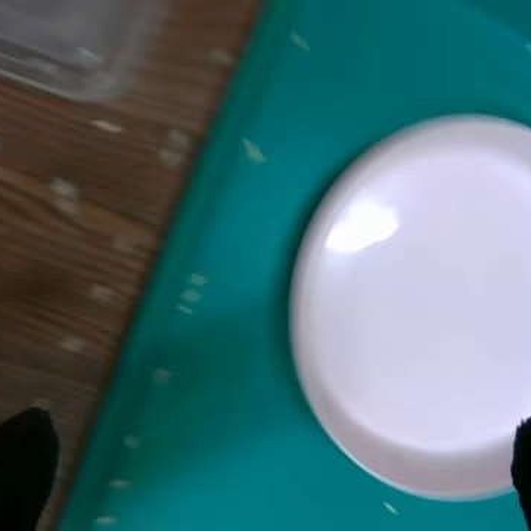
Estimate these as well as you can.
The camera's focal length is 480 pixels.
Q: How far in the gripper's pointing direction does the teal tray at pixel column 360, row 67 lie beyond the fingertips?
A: The teal tray at pixel column 360, row 67 is 19 cm ahead.
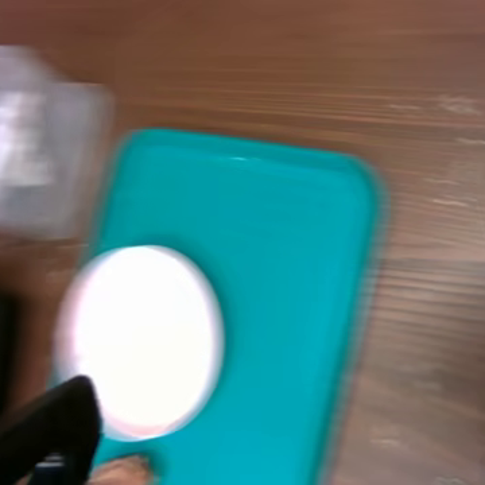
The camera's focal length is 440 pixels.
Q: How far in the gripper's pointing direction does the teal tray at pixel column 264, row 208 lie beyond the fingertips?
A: The teal tray at pixel column 264, row 208 is 32 cm ahead.
